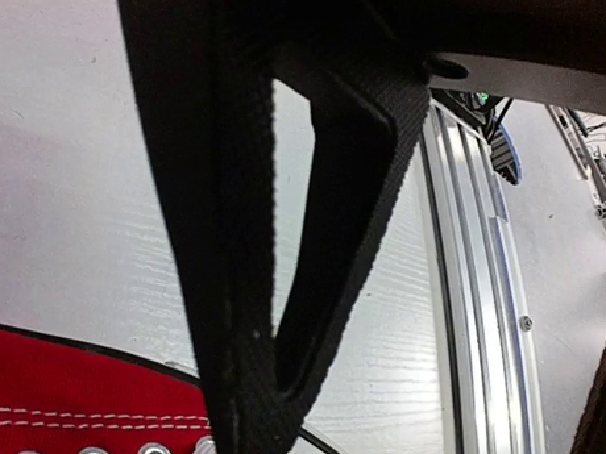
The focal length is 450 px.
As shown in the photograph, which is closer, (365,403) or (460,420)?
(365,403)

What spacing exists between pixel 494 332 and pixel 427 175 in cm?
11.7

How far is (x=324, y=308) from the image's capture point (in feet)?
0.250

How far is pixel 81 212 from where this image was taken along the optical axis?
0.143 meters

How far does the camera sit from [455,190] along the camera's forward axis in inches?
12.07

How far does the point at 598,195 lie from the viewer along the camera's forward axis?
0.706m

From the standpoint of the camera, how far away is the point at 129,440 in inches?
3.52

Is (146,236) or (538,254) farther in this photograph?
(538,254)

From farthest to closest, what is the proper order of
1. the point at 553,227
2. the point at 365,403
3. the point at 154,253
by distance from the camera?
1. the point at 553,227
2. the point at 365,403
3. the point at 154,253

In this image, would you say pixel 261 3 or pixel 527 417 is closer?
pixel 261 3

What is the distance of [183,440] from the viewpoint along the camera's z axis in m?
0.099

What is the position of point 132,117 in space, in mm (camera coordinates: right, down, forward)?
(-70, -45, 172)

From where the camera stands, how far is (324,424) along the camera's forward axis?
0.172m

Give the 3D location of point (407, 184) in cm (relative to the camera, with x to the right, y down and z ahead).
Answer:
(6.7, -2.7, 28.4)

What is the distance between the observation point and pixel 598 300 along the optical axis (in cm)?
46.5

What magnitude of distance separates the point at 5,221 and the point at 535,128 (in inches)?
23.50

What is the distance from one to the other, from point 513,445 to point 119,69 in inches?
11.66

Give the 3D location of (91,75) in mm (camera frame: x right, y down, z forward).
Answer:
(-88, -64, 166)

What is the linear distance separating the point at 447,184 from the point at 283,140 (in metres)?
0.129

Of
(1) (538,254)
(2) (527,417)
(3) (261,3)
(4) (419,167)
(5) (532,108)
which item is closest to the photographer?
(3) (261,3)

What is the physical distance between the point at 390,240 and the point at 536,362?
0.156 metres

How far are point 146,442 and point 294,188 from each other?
0.482 ft

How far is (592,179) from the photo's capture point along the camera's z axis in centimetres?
71.2
